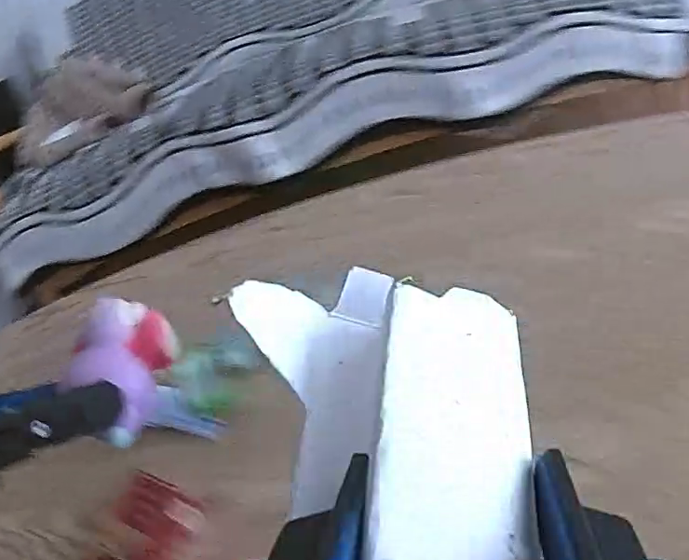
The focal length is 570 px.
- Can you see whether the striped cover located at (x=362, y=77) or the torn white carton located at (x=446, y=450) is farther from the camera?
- Looks like the striped cover.
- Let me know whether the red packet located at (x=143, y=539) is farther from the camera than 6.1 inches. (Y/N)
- Y
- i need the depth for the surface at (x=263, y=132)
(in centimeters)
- Estimated at 106.5 centimeters.
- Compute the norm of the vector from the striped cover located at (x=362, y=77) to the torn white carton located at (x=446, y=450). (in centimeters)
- Close to 99.5 centimeters.
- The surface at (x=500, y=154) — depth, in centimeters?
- 57.2 centimeters.
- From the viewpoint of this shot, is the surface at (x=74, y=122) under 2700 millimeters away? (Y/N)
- Y
